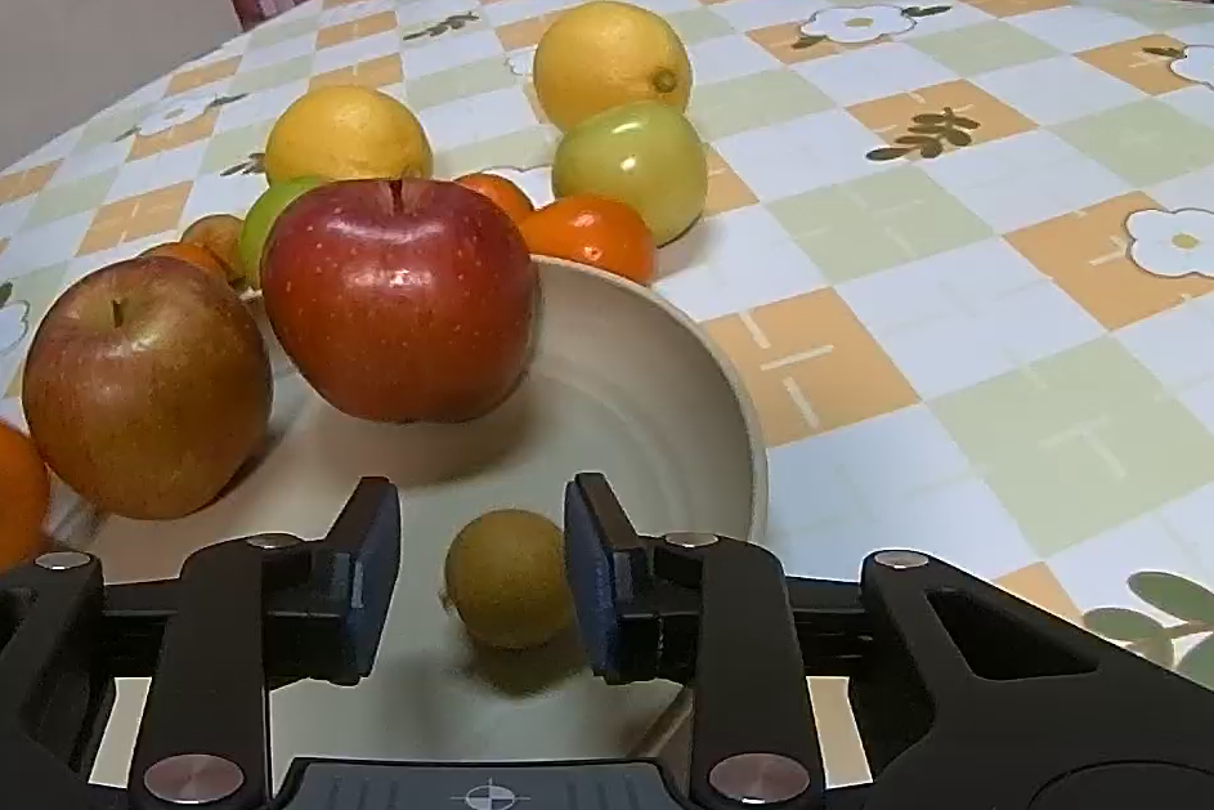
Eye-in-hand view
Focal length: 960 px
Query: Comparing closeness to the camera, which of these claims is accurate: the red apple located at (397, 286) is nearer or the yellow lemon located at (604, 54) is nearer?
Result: the red apple is nearer
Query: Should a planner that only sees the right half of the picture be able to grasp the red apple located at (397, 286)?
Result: no
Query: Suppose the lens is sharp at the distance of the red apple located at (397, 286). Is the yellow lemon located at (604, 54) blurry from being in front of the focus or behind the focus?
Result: behind the focus
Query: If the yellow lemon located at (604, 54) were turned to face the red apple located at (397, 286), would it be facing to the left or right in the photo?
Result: left
